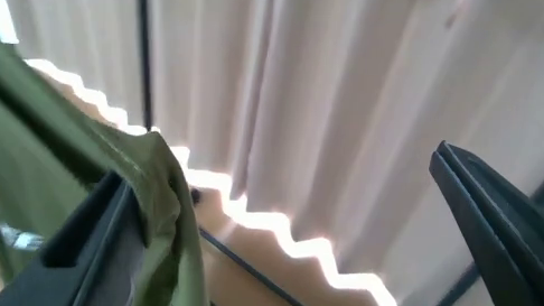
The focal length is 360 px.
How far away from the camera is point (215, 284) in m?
0.994

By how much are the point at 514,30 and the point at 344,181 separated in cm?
49.2

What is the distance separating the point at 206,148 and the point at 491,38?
0.848m

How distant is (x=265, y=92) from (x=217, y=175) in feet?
1.328

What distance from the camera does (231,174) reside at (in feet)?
3.794

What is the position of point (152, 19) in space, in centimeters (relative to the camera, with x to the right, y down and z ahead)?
(-33.3, -37.2, 104.3)

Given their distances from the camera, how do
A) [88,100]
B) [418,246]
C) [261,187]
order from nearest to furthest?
[418,246] < [261,187] < [88,100]

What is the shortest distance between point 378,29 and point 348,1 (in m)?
0.081

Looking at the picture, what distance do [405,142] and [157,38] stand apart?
74.6cm

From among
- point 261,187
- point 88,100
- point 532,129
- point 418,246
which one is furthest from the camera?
point 88,100

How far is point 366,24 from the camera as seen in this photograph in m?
0.722

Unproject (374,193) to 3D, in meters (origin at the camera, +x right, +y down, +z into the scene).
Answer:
(0.254, 0.101, 0.893)

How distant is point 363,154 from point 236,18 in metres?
0.444

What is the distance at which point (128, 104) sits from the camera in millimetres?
1328

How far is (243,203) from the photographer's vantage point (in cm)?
118.4

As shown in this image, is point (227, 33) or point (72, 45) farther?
point (72, 45)

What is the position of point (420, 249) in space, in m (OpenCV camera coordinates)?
(0.374, 0.243, 0.900)

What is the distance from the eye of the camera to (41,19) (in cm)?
134.1

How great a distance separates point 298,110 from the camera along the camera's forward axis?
3.004 ft

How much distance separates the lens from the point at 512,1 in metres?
0.573

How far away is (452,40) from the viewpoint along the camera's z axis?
646 millimetres

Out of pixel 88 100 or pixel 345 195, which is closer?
pixel 345 195

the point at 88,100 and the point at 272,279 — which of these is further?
the point at 88,100
